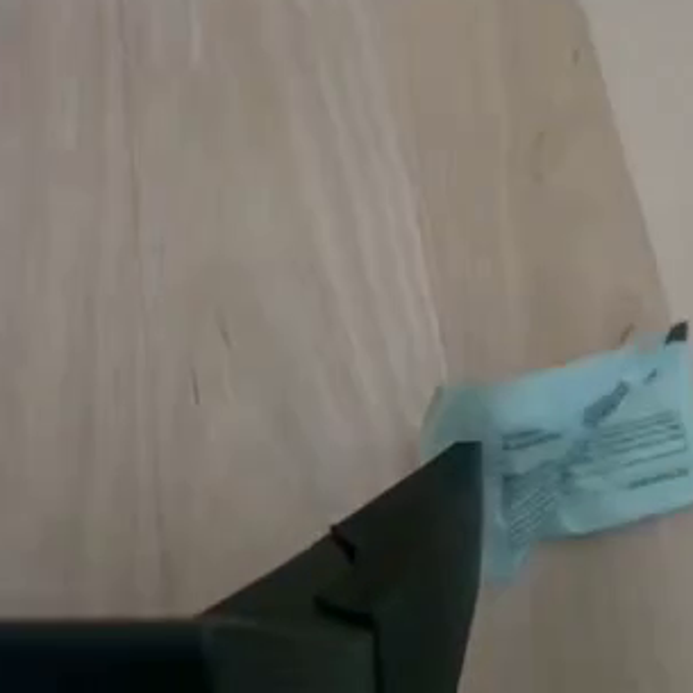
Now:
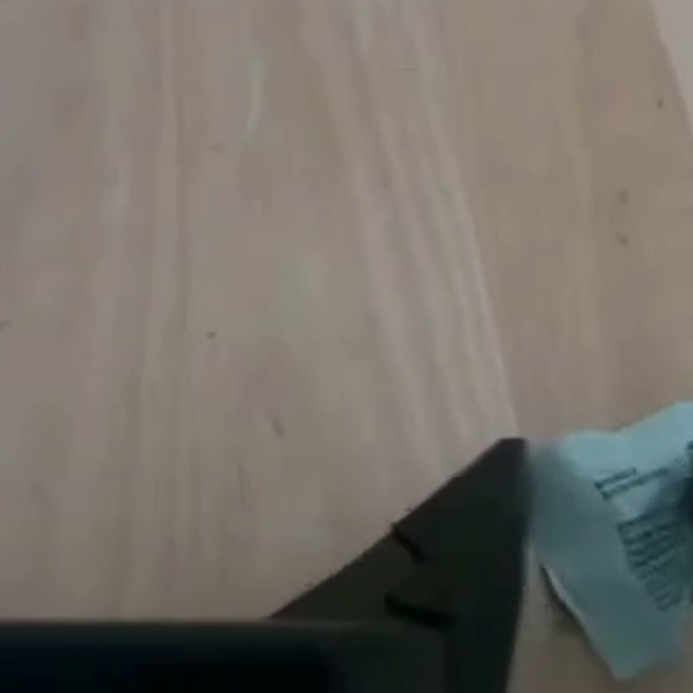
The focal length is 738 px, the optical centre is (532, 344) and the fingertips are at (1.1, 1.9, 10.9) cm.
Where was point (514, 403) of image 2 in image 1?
[440, 325]
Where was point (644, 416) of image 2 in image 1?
[557, 360]
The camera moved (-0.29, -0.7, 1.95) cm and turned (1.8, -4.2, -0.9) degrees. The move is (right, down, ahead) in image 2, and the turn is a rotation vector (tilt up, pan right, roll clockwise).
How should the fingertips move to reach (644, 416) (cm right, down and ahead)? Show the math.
Same point in image 1: (557, 360)
Lens distortion: small
Without the rotation = (557, 360) rotated by (-1.8, 4.2, 0.9) degrees = (611, 384)
Parallax in x = 611 − 644 = -33 px
Pixels from centre = 611 − 532 = 79 px
Depth = (focal length × move right − pixels from centre × move ahead) ÷ parallax = (738 × (-0.29) − 79 × 1.95) ÷ (-33) = (-214.02 − 154.05) ÷ (-33) = -368.07 ÷ (-33) = 11.2 cm
Right of the camera = (x − centre x) × depth ÷ focal length = (644 − 532) × 11.2 ÷ 738 = 1.7 cm
Down from the camera = (y − centre y) × depth ÷ focal length = (416 − 344) × 11.2 ÷ 738 = 1.1 cm
Offset = (right, down, depth) − fingertips = (1.7, 1.1, 11.2) − (1.1, 1.9, 10.9) = (0.6, -0.8, 0.3) cm
Would closing now pinch that exact spot? maybe
